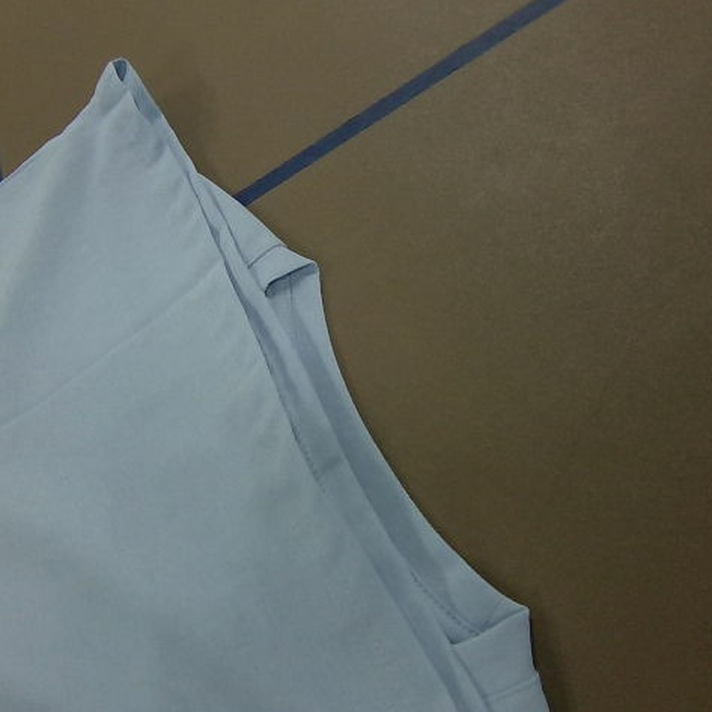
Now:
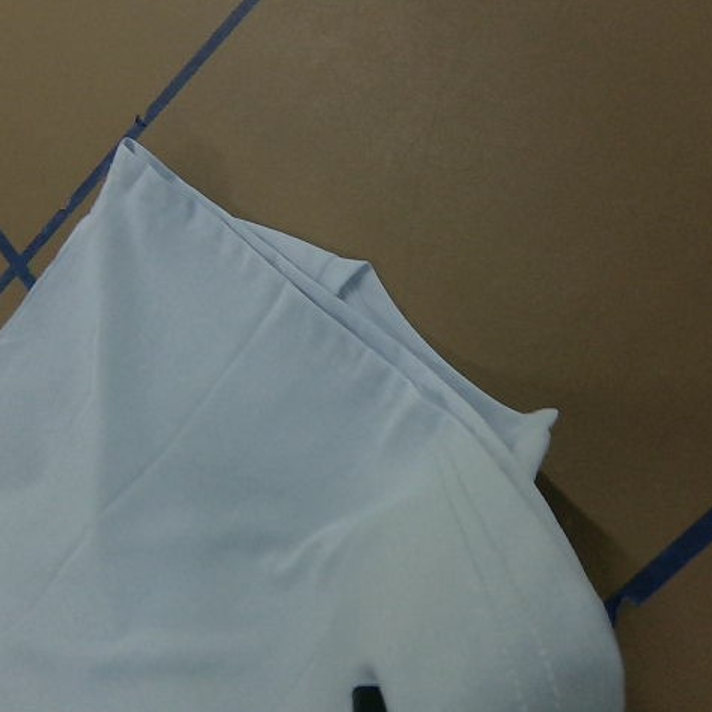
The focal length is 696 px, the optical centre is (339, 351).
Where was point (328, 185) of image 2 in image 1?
[436, 397]
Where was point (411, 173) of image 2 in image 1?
[571, 430]
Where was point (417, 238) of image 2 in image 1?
[550, 543]
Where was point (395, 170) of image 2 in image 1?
[545, 414]
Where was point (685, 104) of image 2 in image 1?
out of view
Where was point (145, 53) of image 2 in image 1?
[257, 122]
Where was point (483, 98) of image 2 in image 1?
out of view
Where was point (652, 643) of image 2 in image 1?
out of view
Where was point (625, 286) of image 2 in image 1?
out of view
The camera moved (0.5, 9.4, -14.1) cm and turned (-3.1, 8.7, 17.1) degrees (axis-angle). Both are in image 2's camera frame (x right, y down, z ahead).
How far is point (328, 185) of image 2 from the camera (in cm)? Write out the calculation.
Same point in image 1: (436, 397)
Lens distortion: small
With the camera's turn undone = (436, 397) rotated by (3.1, -8.7, -17.1) degrees = (335, 345)
Shift in y = 345 - 185 = 160 px
Pixels from centre = 345 - 351 = -6 px
Depth = (focal length * move down - pixels from centre * move ahead) / shift = (696 * 9.4 - (-6) * (-14.1)) / 160 = (6542.4 - 84.6) / 160 = 6457.8 / 160 = 40.4 cm
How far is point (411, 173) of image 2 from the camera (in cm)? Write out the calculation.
Same point in image 1: (571, 430)
Lens distortion: small
With the camera's turn undone = (571, 430) rotated by (3.1, -8.7, -17.1) degrees = (466, 337)
Shift in y = 337 - 173 = 164 px
Pixels from centre = 337 - 351 = -14 px
Depth = (focal length * move down - pixels from centre * move ahead) / shift = (696 * 9.4 - (-14) * (-14.1)) / 164 = (6542.4 - 197.4) / 164 = 6345 / 164 = 38.7 cm
